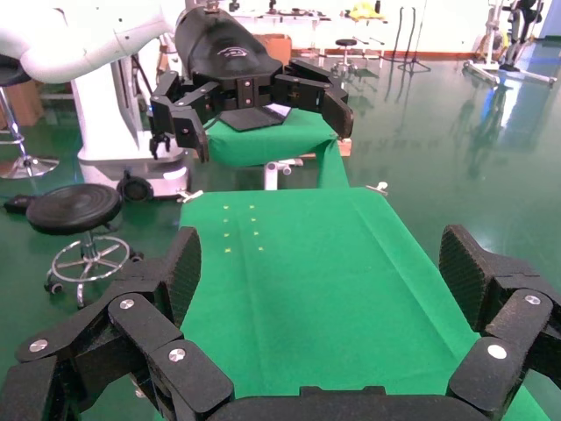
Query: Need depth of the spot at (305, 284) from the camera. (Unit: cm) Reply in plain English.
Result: The estimated depth of the spot at (305, 284) from the camera is 72.6 cm.
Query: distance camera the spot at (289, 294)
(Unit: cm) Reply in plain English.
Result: The distance from the camera to the spot at (289, 294) is 70.5 cm.
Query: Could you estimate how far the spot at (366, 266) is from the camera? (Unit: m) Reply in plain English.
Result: The depth of the spot at (366, 266) is 0.763 m.
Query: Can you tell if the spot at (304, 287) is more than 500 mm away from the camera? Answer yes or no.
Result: yes
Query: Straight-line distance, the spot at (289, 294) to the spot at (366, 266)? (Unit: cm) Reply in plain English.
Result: The direct distance between the spot at (289, 294) and the spot at (366, 266) works out to 17.2 cm.
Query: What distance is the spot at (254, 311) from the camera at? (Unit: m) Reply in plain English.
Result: The spot at (254, 311) appears at a camera distance of 0.667 m.
